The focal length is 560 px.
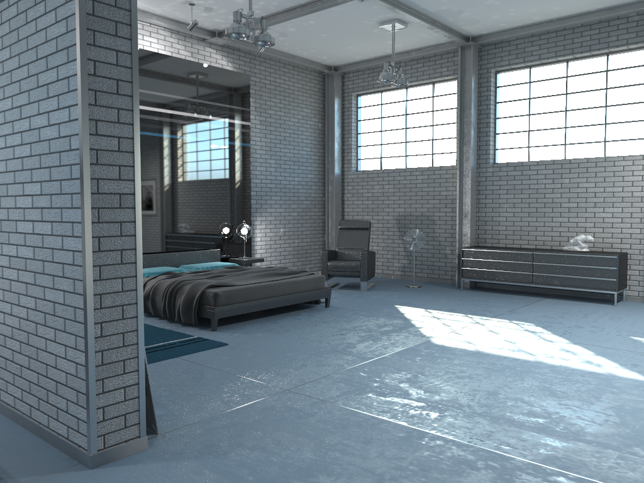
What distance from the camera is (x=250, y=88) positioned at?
942cm

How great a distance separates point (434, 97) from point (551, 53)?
210 cm

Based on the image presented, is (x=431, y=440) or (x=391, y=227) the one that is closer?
(x=431, y=440)

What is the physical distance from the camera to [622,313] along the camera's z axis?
6.86 metres

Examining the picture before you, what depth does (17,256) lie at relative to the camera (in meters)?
3.28

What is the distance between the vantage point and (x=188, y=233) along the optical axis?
331 inches

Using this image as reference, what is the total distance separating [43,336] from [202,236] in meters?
5.53

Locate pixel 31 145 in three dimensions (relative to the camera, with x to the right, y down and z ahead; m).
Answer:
(-1.61, -0.53, 3.08)

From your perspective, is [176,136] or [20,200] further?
[176,136]

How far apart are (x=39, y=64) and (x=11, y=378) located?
189cm

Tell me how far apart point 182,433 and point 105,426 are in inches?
20.0

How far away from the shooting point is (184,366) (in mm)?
4576

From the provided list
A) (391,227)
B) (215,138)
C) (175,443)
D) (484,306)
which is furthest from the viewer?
(391,227)

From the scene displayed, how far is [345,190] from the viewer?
10921mm

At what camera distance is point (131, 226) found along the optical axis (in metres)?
2.90

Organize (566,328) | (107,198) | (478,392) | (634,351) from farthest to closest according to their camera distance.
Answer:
(566,328) > (634,351) > (478,392) > (107,198)

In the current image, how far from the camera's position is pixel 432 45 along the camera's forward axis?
927 cm

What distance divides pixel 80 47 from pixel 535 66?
7599 mm

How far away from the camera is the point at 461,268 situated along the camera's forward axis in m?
8.80

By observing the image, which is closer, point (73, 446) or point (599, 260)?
point (73, 446)

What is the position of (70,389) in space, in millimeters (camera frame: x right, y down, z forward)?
(-1307, 771, 2902)

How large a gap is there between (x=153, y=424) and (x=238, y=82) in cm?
684

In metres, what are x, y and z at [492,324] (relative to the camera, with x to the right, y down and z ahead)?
(1.90, 0.93, 6.24)
